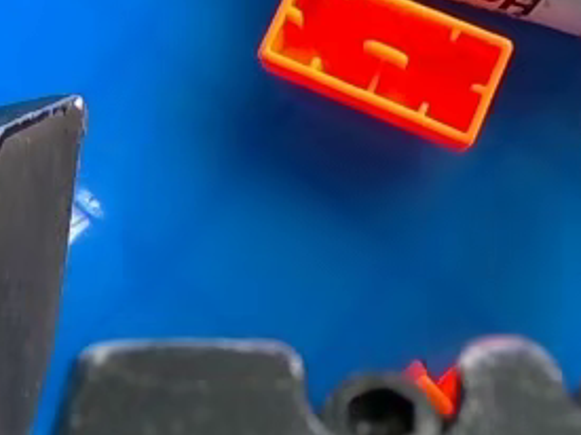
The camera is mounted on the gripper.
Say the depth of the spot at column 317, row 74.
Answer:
11.0cm
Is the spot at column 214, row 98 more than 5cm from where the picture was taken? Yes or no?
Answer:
Yes
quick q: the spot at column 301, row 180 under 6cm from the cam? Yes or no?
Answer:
No
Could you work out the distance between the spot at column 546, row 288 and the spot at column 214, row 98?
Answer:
5.5cm
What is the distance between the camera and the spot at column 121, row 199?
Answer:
12.4cm
